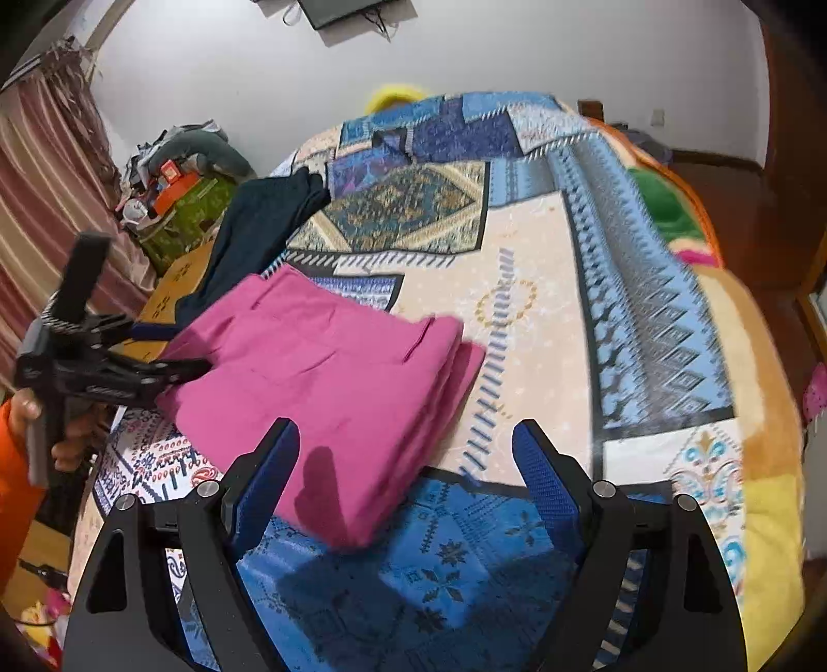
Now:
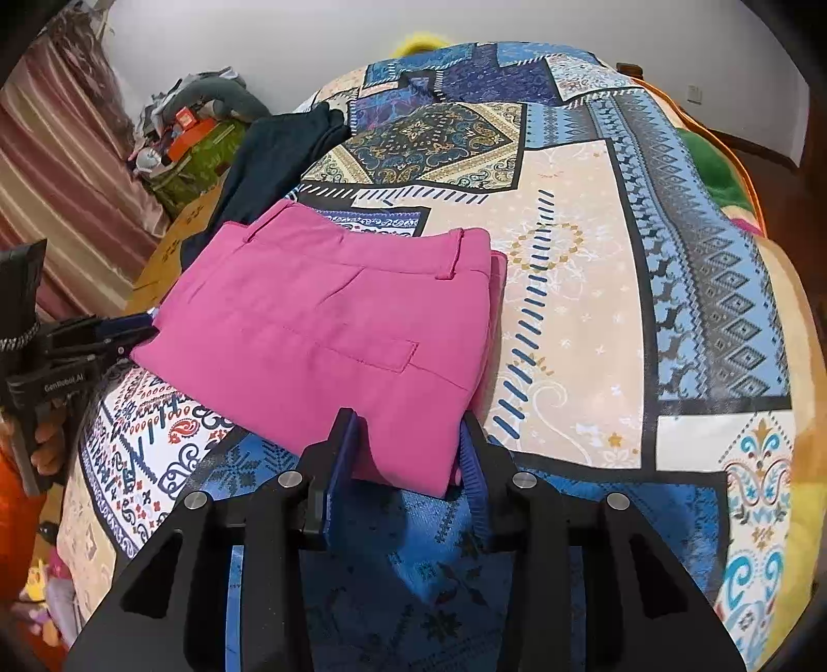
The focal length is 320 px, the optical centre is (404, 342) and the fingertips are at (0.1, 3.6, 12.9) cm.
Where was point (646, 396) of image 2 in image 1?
[593, 427]
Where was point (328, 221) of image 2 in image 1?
[318, 291]
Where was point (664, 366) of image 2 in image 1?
[607, 400]
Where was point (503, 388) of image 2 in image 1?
[470, 432]
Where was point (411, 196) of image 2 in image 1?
[386, 262]
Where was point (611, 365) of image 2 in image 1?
[560, 405]
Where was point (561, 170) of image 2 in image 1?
[519, 227]
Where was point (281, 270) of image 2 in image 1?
[277, 345]
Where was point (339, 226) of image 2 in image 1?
[329, 297]
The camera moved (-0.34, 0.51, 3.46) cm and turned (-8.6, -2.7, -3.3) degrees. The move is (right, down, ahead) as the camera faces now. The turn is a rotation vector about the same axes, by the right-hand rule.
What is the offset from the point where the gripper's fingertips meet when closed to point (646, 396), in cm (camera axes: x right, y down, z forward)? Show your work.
Same point in image 1: (593, 427)
Lens distortion: too large to triangulate
Depth by eye ≈ 11.2 cm
Right of the camera ≈ 10.9 cm
Down from the camera ≈ 2.4 cm
From the fingertips = (right, down, depth) − fingertips = (10.9, 2.4, 11.2) − (0.1, 3.6, 12.9) = (10.8, -1.2, -1.7) cm
Between the fingers? no
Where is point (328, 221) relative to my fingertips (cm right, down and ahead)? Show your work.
Same point in image 1: (318, 291)
Lens distortion: too large to triangulate
Depth by eye ≈ 22.5 cm
Right of the camera ≈ -5.7 cm
Down from the camera ≈ -9.2 cm
From the fingertips = (right, down, depth) − fingertips = (-5.7, -9.2, 22.5) − (0.1, 3.6, 12.9) = (-5.8, -12.8, 9.6) cm
Between the fingers? no
